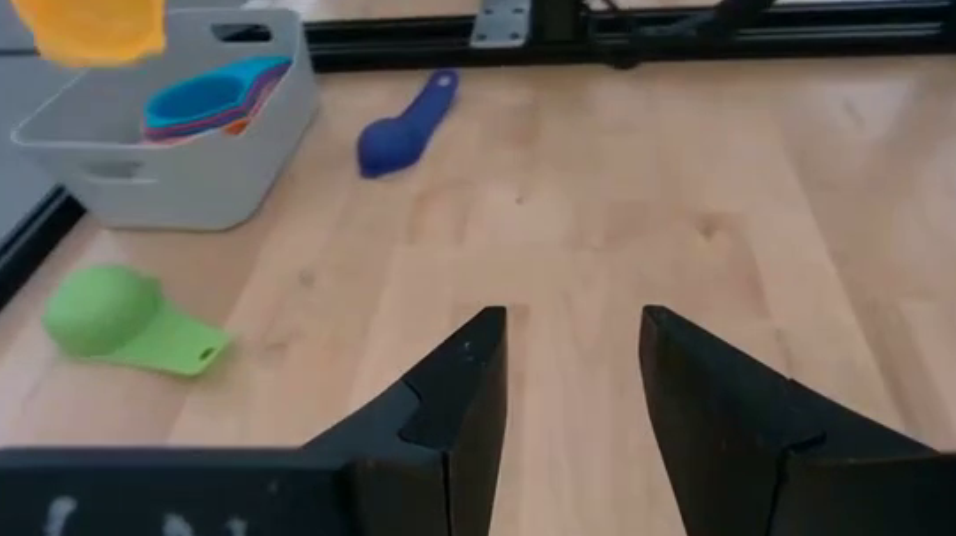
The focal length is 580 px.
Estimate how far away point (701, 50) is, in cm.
51.8
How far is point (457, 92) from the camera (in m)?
0.514
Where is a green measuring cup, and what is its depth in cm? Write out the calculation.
Pixel: (112, 319)
Opposite edges: (47, 304), (222, 331)
Apparent size = √((222 − 47)² + (331 − 304)²) = 177 px
Physical size ≈ 10.1 cm
Depth = focal length × physical size ÷ apparent size = 580 × 10.1 ÷ 177 = 33.1 cm
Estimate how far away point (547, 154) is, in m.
0.444
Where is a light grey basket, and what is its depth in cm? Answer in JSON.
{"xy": [190, 184], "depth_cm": 38.0}
